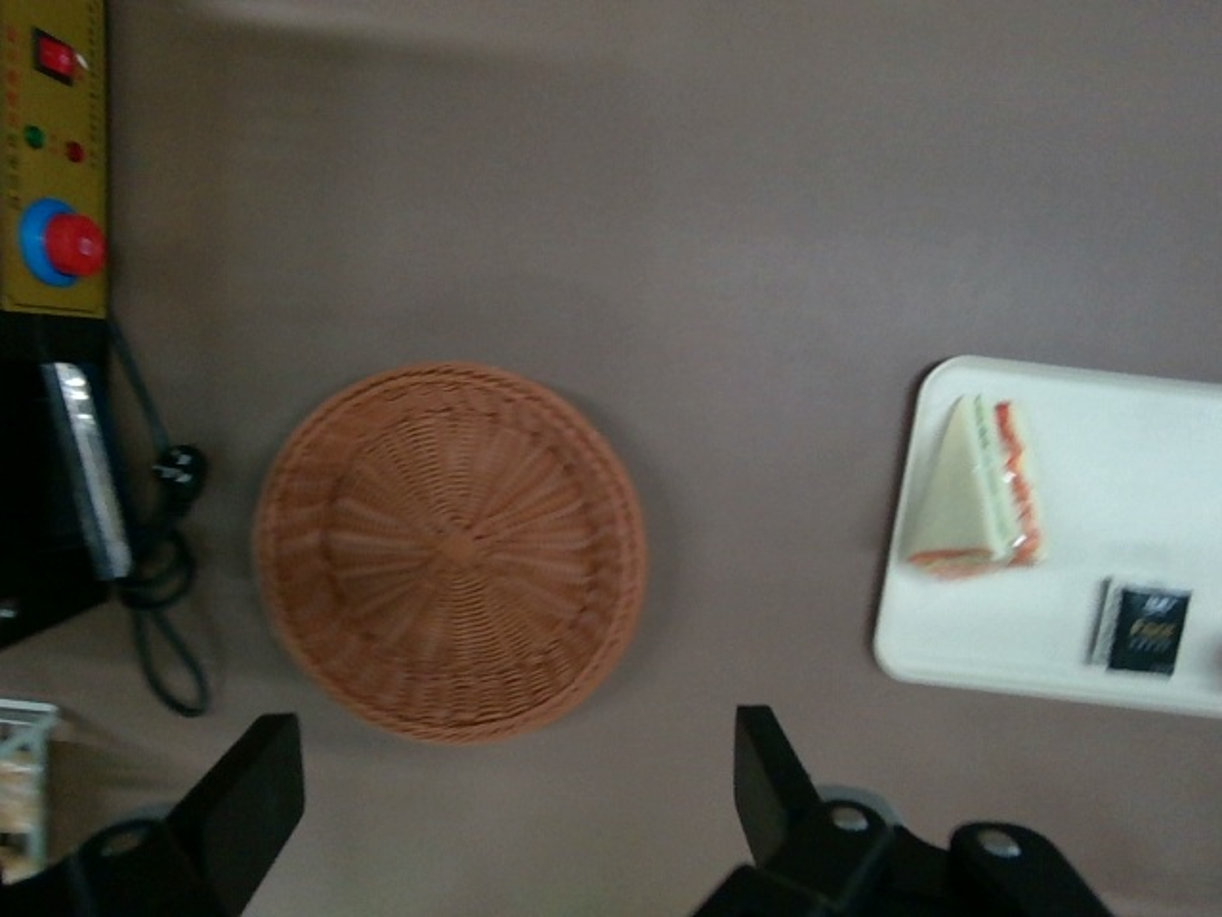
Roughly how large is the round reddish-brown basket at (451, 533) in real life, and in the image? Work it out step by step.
Physical span ≈ 29.5 cm
Edge pixels: (314, 413), (591, 690)
Apparent span = √((591 - 314)² + (690 - 413)²) = 392 px
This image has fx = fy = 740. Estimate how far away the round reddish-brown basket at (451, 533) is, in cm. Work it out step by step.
Distance = focal length · physical span / apparent span = 740 · 29.5 / 392 = 55.7 cm
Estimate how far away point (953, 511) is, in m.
0.57
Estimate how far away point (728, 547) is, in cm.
60.7
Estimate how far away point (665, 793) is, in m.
0.64
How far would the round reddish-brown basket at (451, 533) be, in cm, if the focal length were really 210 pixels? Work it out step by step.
Distance = focal length · physical span / apparent span = 210 · 29.5 / 392 = 15.8 cm
